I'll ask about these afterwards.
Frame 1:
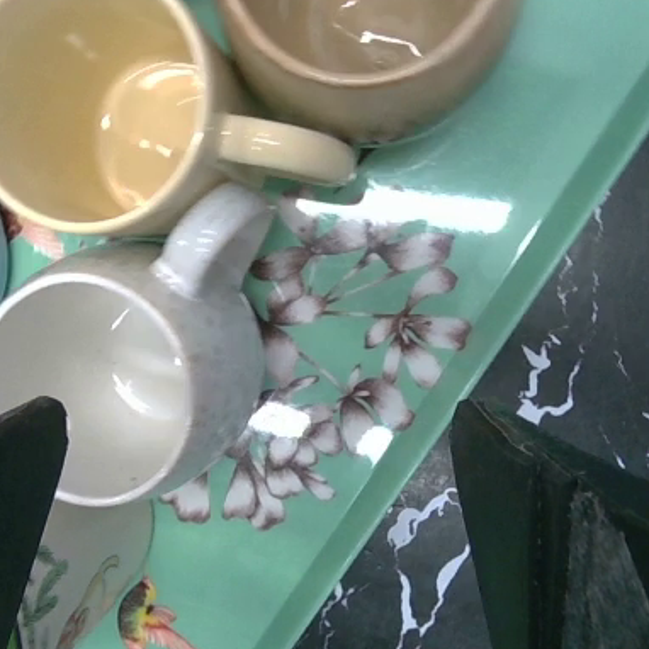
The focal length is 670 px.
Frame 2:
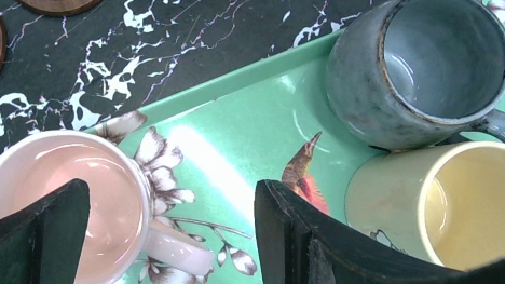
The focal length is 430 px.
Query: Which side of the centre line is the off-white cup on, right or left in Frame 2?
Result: Right
